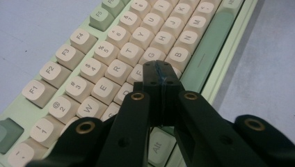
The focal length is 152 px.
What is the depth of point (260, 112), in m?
0.123
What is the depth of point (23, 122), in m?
0.116
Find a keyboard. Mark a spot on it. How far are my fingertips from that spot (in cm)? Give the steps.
Where the fingertips would meet: at (154, 77), depth ≈ 10.8 cm
Keyboard: at (104, 62), depth ≈ 12.7 cm
Ahead = object depth - fingertip depth = 12.7 - 10.8 = 1.9 cm
Right of the fingertips ≈ -4.1 cm
Down from the fingertips ≈ -1.3 cm
Total distance = sqrt(ahead^2 + right^2 + down^2) = sqrt(1.9^2 + (-4.1)^2 + (-1.3)^2) = 4.7 cm
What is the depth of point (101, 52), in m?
0.125
